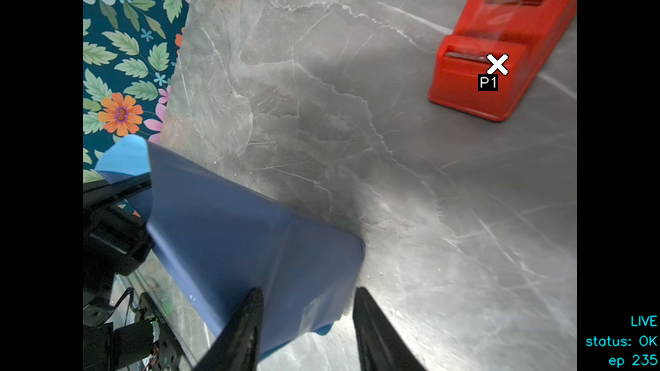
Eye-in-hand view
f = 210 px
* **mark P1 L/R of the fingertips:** Right.
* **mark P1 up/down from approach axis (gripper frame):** Up: 3.5 inches.
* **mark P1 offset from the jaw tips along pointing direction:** 2.9 inches.
